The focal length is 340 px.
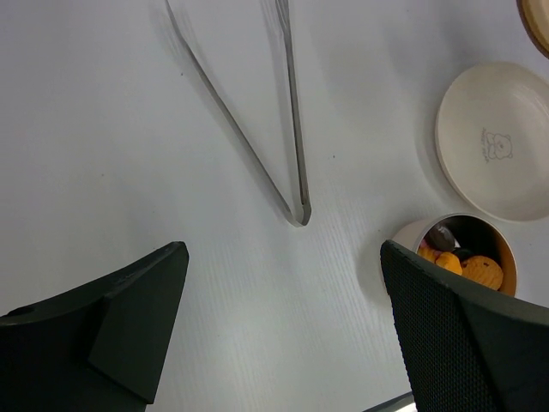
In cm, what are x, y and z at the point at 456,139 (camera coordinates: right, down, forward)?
(21.6, -8.1, 40.4)

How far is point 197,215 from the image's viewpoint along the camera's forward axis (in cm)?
34.2

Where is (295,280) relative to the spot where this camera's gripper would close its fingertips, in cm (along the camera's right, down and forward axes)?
(1.6, 5.8, 20.1)

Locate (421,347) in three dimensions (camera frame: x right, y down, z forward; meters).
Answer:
(0.045, 0.045, 0.106)

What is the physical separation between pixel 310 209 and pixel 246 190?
7.1 cm

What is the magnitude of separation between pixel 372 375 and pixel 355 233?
150 millimetres

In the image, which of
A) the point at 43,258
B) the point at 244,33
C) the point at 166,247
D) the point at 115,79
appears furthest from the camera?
the point at 244,33

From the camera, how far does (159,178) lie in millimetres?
340

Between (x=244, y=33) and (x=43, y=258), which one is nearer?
(x=43, y=258)

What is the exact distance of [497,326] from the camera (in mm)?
67

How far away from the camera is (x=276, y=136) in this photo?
0.37 m

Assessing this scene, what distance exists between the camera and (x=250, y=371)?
0.33 meters

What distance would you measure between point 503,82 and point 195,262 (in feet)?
1.43

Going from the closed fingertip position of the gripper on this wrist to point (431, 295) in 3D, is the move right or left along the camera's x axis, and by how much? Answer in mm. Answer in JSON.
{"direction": "right", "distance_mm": 44}

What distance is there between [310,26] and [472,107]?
22.3 cm

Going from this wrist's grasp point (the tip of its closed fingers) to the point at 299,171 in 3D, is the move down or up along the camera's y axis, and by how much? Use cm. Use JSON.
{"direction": "up", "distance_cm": 5.8}

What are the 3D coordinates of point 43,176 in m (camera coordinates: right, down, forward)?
(-0.228, -0.029, 0.321)

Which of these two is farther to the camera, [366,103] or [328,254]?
[366,103]

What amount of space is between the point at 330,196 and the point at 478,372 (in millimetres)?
300

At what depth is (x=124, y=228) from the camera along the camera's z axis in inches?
12.88

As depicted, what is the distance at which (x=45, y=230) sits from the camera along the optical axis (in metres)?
0.32

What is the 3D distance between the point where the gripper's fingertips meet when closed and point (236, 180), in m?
0.21

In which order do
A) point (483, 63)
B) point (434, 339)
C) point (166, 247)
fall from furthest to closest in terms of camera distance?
point (483, 63)
point (166, 247)
point (434, 339)

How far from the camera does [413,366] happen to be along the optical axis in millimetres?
113

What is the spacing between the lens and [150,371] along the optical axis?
4.40 inches

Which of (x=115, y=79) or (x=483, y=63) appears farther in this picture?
(x=483, y=63)

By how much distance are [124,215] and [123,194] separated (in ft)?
0.07
